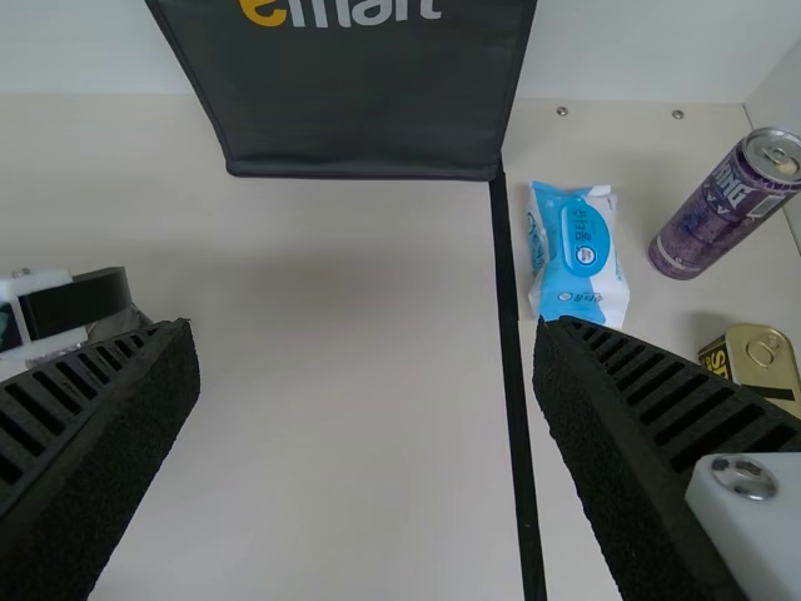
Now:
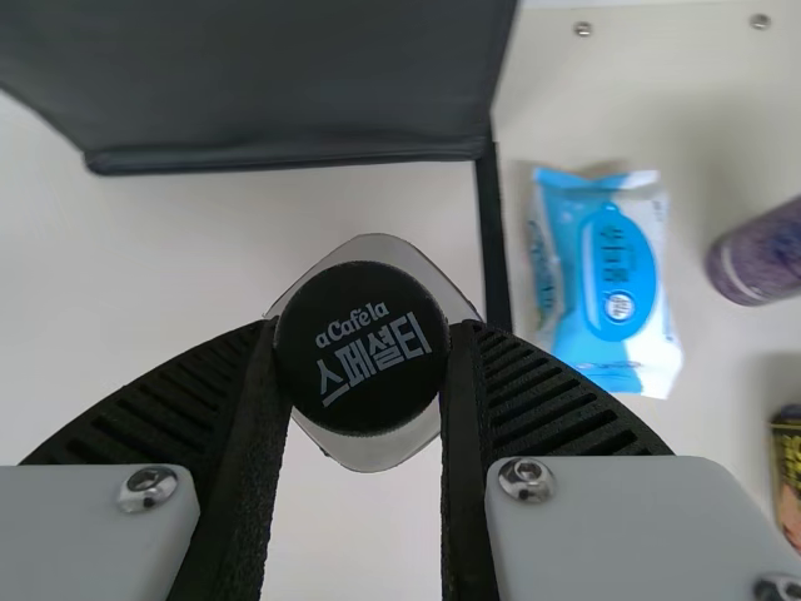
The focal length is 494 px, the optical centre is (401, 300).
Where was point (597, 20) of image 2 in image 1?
[571, 107]
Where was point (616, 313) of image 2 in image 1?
[583, 259]
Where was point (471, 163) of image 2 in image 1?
[486, 184]
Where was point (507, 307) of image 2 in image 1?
[511, 272]
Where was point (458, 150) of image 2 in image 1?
[478, 175]
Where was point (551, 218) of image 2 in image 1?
[540, 206]
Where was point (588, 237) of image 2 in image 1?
[564, 214]
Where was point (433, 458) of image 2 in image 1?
[459, 366]
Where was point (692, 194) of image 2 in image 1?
[637, 210]
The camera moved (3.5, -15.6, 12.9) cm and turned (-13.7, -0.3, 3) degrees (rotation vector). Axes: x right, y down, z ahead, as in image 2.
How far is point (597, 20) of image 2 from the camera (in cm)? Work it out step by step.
In image 1: (571, 107)
Lens distortion: small
Corrected for the turn = (571, 107) rotated by (13.7, 0.3, -3) degrees = (583, -58)
Disparity in y = -58 - 20 = -78 px
Pixels from centre = -58 - 300 = -358 px
Depth = (focal length * move down - pixels from centre * move ahead) / disparity = (494 * (-15.6) - (-358) * 12.9) / (-78) = (-7706.4 - (-4618.2)) / (-78) = -3088.2 / (-78) = 39.6 cm
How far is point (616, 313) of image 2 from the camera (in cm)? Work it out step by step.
In image 1: (583, 259)
Lens distortion: small
Corrected for the turn = (583, 259) rotated by (13.7, 0.3, -3) degrees = (590, 125)
Disparity in y = 125 - 313 = -188 px
Pixels from centre = 125 - 300 = -175 px
Depth = (focal length * move down - pixels from centre * move ahead) / disparity = (494 * (-15.6) - (-175) * 12.9) / (-188) = (-7706.4 - (-2257.5)) / (-188) = -5448.9 / (-188) = 29.0 cm
